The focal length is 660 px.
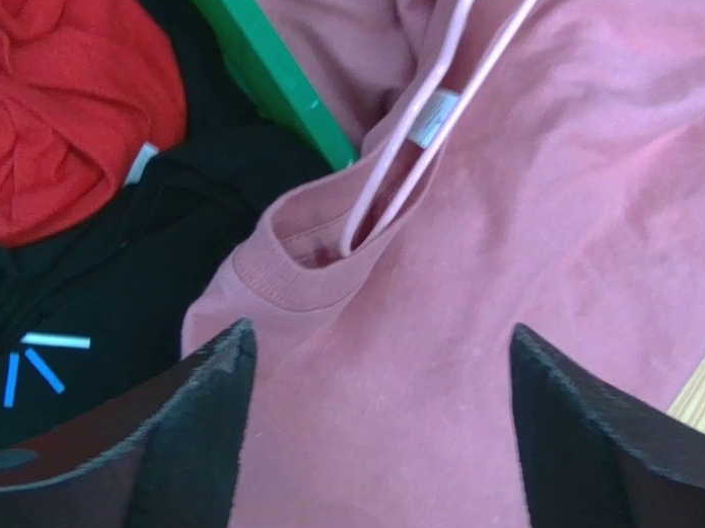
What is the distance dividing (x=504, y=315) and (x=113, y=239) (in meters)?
0.161

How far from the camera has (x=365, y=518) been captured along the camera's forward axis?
0.252 metres

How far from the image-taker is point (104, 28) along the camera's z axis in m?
0.276

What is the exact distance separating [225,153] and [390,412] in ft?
0.414

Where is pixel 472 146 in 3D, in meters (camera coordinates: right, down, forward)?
(0.053, -0.052, 0.286)

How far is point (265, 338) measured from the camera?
21.6 centimetres

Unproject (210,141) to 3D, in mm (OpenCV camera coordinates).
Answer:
(-60, -52, 281)

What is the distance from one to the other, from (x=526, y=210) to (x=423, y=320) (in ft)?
0.214

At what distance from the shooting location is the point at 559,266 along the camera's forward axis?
0.289 m

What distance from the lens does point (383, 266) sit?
25.8 centimetres

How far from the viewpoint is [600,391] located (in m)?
0.101

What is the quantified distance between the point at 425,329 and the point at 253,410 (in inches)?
2.92

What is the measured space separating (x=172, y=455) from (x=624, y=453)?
6.0 cm

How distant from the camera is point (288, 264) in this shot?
0.672 feet

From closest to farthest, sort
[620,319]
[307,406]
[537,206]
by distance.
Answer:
[307,406] < [537,206] < [620,319]

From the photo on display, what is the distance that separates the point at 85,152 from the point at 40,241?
4.2 centimetres

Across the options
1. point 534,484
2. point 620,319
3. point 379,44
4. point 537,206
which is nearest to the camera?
point 534,484

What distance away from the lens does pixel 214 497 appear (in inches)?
4.62

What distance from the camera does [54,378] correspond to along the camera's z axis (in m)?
0.266

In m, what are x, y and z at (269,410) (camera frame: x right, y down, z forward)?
(-0.028, 0.050, 0.228)

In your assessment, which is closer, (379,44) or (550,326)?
(550,326)

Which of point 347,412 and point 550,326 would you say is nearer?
point 347,412
